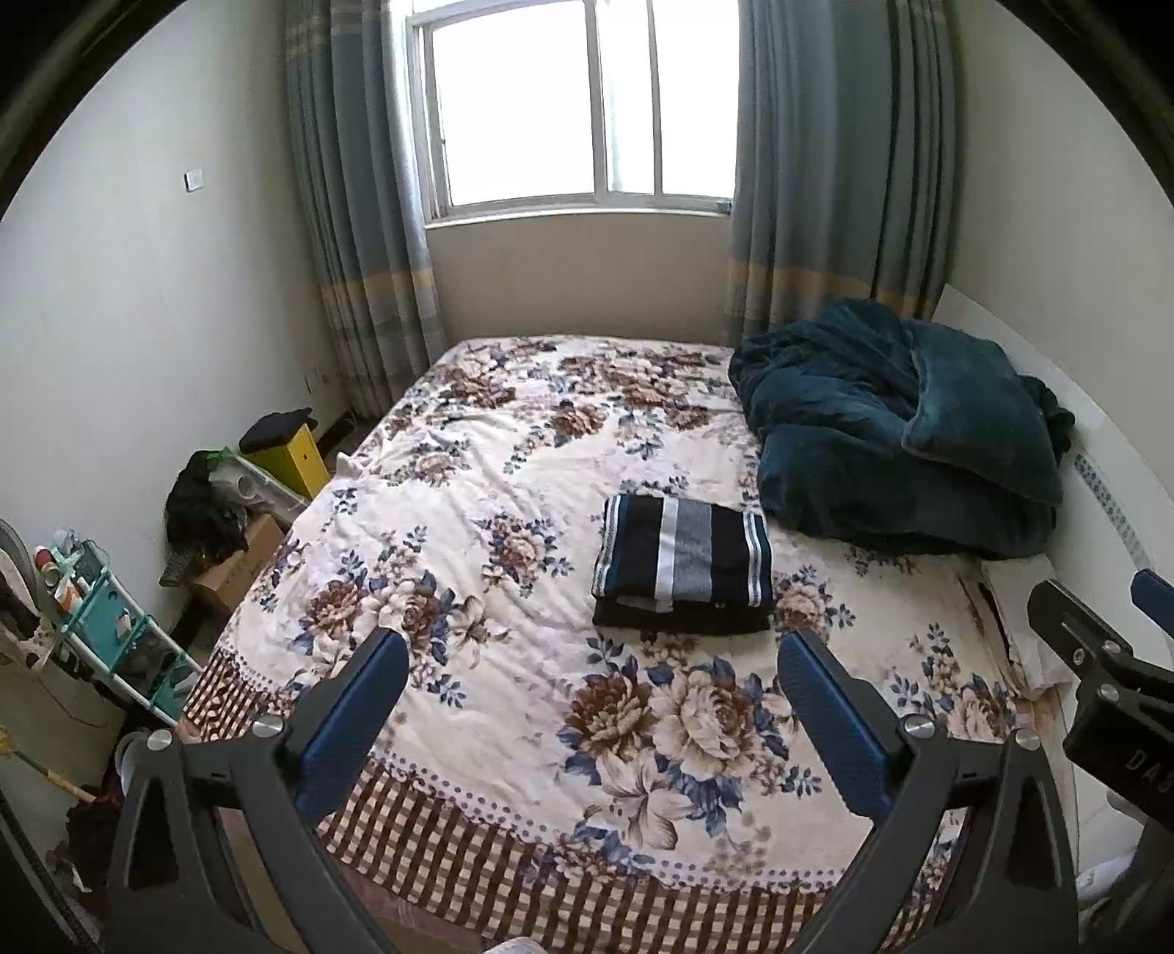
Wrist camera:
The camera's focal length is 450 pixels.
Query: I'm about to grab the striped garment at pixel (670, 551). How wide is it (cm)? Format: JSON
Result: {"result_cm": 31.8}
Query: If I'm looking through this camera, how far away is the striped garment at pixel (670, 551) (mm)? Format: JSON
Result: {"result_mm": 806}
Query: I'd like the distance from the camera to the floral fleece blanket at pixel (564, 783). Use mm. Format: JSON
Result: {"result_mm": 515}
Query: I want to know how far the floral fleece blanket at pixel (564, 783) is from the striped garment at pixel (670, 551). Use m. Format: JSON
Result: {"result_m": 0.447}
